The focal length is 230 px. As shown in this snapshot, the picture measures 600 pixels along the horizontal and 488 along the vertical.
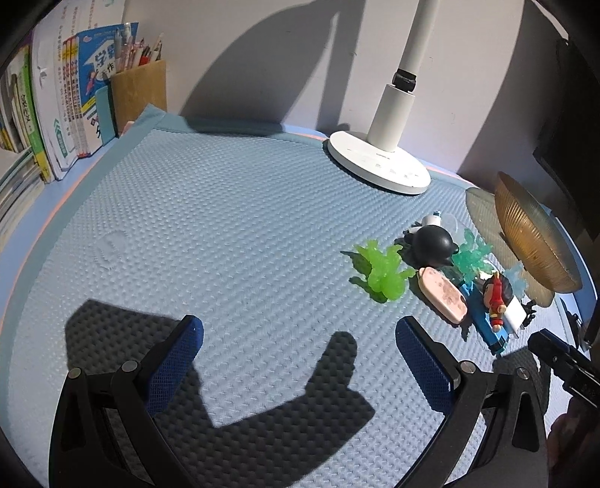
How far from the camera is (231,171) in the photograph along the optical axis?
218 millimetres

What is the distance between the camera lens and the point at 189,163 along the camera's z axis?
0.703 ft

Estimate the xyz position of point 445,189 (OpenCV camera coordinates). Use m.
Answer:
(0.233, -0.095, 0.299)

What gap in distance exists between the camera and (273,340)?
0.125m

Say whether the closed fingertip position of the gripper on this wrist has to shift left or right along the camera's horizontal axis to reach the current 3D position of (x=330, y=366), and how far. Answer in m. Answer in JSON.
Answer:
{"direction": "right", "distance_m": 0.020}

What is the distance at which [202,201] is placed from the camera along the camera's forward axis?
18.4 centimetres

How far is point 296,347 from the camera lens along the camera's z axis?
0.408 feet

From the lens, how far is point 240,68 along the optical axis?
0.892 feet

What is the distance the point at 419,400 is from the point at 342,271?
0.109m

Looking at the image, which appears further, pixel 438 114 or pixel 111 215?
pixel 438 114

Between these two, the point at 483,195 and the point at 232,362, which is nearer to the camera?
the point at 232,362

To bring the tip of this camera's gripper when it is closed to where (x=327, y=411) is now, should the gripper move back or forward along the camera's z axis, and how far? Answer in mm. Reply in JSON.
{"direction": "back", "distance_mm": 28}

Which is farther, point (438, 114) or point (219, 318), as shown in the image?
point (438, 114)

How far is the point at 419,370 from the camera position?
8.0 cm

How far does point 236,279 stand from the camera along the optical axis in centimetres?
14.5

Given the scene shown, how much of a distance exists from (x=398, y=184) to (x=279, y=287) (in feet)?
0.616

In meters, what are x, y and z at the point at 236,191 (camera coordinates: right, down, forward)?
(-0.055, -0.053, 0.199)

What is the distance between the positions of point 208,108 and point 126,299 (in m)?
0.345

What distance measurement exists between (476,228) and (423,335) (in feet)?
0.891

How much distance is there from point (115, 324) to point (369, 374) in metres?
0.160

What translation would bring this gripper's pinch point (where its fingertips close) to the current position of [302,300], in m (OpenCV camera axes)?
(0.004, -0.003, 0.015)

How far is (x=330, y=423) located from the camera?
9.8 cm

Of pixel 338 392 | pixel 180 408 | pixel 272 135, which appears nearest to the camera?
pixel 180 408

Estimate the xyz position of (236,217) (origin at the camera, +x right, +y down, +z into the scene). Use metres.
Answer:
(-0.049, -0.026, 0.179)

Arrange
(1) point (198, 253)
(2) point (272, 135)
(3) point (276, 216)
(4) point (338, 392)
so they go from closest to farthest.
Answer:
(4) point (338, 392)
(1) point (198, 253)
(3) point (276, 216)
(2) point (272, 135)

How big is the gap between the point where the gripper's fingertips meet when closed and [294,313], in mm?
9

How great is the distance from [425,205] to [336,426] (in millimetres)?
261
